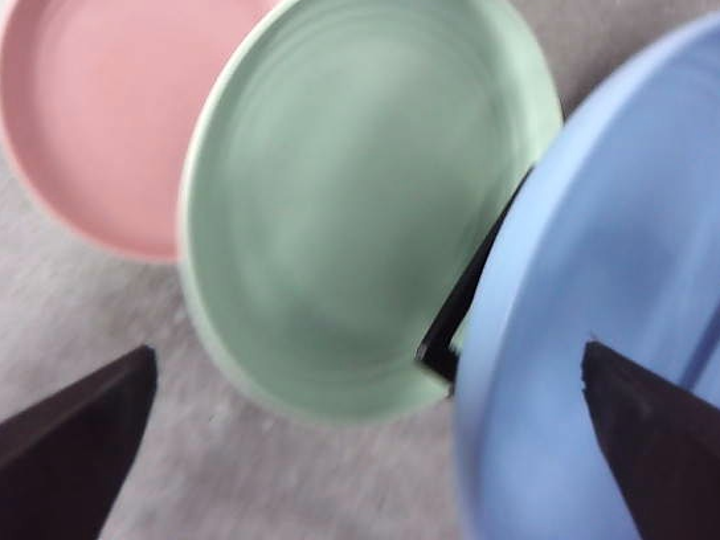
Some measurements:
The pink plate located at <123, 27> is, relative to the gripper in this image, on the left.
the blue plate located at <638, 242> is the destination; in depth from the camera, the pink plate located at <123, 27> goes closer
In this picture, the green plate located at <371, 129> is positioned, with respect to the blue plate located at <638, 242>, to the left.
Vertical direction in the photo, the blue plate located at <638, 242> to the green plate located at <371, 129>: up.
